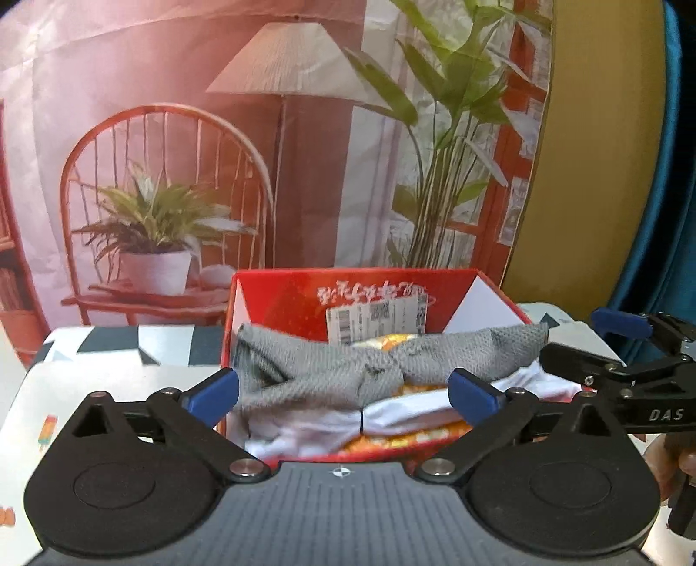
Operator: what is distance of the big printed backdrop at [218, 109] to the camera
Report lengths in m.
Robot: Roughly 0.399 m
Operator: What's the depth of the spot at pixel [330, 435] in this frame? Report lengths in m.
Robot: Roughly 0.225 m
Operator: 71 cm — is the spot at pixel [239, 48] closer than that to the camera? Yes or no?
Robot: Yes
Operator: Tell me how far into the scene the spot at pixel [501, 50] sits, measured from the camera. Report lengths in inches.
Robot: Roughly 16.0 in
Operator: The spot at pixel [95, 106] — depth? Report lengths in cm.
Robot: Roughly 33.3 cm
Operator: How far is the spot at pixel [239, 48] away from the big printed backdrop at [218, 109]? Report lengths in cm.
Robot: Roughly 10.0 cm
